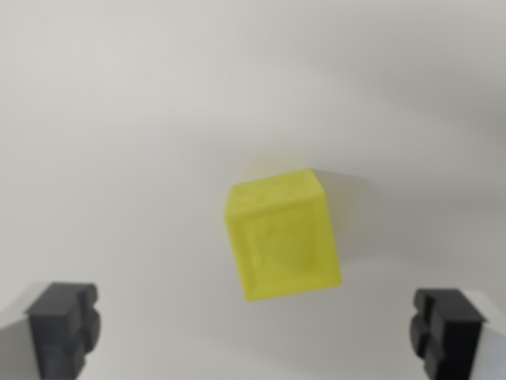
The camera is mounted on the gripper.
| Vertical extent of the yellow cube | 4.9 centimeters. |
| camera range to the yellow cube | 21.3 centimeters. |
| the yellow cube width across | 5.4 centimeters. |
